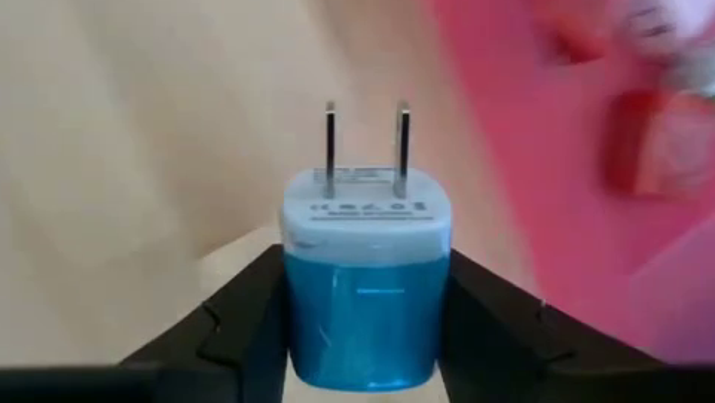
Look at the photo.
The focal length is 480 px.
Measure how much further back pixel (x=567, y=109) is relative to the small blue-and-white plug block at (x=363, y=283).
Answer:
about 7.3 inches
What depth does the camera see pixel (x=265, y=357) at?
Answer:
about 2.9 inches
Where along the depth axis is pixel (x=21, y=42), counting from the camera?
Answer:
about 6.6 inches
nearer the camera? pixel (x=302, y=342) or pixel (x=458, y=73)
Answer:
pixel (x=302, y=342)
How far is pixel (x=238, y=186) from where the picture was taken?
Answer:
about 8.1 inches
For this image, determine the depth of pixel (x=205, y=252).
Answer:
about 8.0 inches
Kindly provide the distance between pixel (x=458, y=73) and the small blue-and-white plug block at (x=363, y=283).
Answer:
about 7.1 inches
